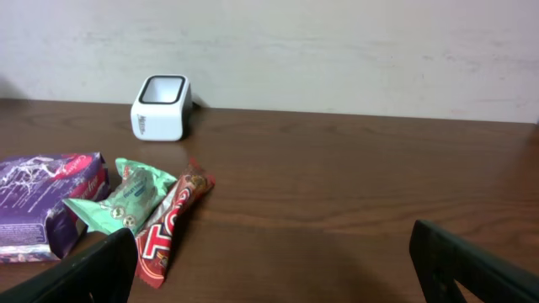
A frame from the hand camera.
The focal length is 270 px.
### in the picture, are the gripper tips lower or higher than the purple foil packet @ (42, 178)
The gripper tips are lower in the picture.

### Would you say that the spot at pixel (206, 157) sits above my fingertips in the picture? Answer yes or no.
Yes.

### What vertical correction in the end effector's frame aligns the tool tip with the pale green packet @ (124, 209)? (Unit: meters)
Move the gripper 0.10 meters down.

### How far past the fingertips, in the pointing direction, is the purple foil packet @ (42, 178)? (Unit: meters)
0.18 meters more.

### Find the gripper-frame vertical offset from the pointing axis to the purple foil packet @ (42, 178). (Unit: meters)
You'd move 0.08 meters down.

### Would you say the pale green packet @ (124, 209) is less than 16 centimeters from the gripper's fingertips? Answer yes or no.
no

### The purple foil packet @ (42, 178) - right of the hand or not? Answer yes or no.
no

